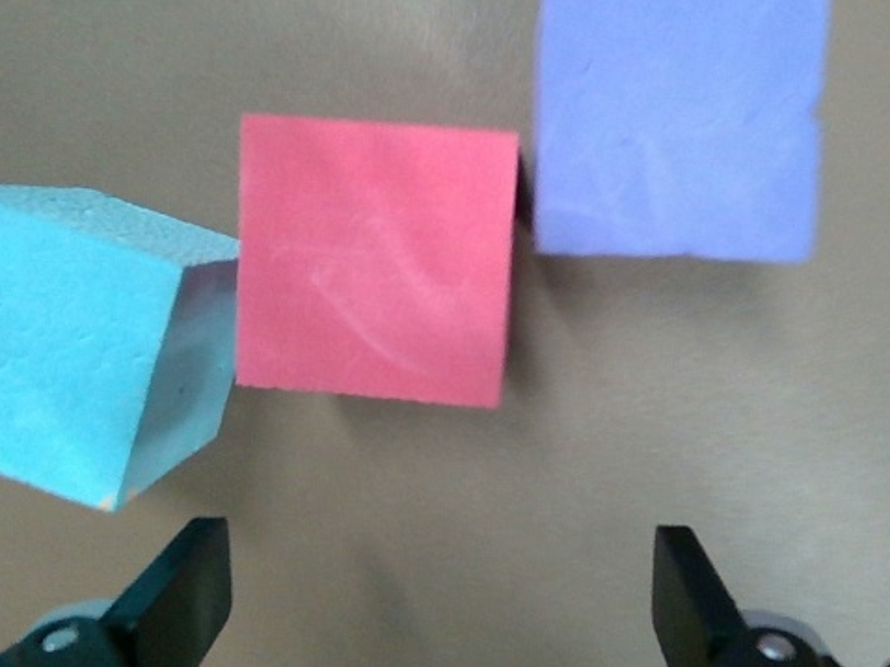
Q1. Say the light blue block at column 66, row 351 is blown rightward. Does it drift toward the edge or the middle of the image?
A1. the middle

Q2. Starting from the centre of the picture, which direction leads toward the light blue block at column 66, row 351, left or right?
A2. left

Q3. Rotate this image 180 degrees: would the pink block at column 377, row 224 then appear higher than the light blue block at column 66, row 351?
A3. no

